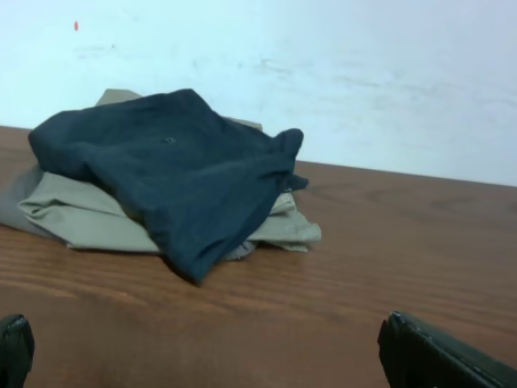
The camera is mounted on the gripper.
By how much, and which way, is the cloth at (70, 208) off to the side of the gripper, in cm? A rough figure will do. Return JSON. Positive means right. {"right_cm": -13}
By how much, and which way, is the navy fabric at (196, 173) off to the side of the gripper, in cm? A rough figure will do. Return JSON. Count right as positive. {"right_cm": -1}
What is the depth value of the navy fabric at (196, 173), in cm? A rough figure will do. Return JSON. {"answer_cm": 38}
